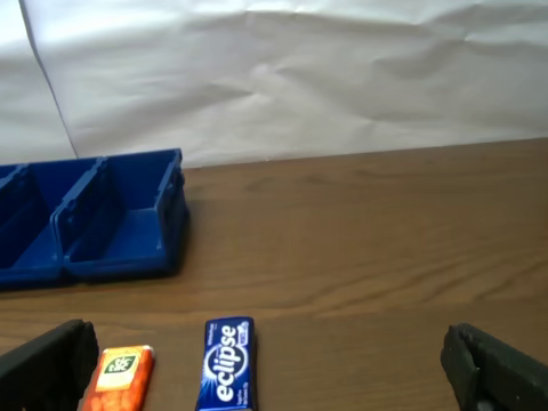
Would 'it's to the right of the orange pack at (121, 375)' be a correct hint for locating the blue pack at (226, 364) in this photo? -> yes
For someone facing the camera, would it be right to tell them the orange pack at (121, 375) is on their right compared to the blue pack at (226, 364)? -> yes
